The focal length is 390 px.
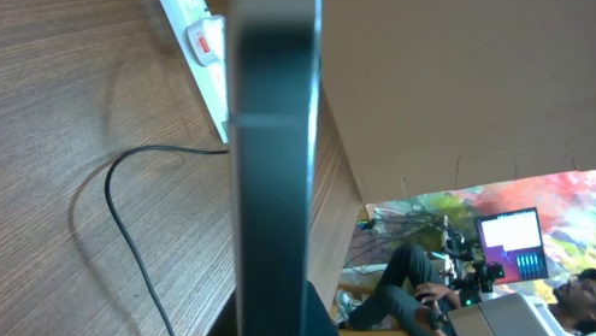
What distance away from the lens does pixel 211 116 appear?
48.3 centimetres

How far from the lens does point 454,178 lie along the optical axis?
87.0 centimetres

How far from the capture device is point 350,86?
827 mm

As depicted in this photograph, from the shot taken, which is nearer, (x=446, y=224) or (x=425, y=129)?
(x=425, y=129)

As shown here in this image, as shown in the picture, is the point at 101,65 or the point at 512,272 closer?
the point at 101,65

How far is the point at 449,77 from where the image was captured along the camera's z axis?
29.90 inches

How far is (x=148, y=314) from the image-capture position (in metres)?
0.35

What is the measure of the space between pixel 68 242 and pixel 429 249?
2.15 m

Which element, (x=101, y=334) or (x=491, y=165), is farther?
(x=491, y=165)

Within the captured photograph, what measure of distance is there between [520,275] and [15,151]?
269.2 cm

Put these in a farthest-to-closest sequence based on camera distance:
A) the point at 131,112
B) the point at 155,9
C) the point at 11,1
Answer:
the point at 155,9
the point at 131,112
the point at 11,1

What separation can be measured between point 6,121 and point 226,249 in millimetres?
271

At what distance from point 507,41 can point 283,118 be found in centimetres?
78.5

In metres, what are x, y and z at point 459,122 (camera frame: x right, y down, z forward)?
(0.324, -0.093, 0.801)

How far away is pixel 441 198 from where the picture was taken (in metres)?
2.57

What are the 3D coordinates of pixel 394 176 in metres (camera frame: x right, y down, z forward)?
(0.221, 0.019, 0.917)

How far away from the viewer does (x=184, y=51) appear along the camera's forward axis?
452mm

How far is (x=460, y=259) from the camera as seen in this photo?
2110 millimetres

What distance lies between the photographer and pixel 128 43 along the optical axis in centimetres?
37.9

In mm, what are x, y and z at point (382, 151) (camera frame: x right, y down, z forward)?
(188, -38, 889)

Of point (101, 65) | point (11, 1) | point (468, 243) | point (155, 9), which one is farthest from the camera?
point (468, 243)

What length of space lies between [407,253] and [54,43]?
5.881 feet

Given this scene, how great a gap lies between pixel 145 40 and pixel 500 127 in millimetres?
677
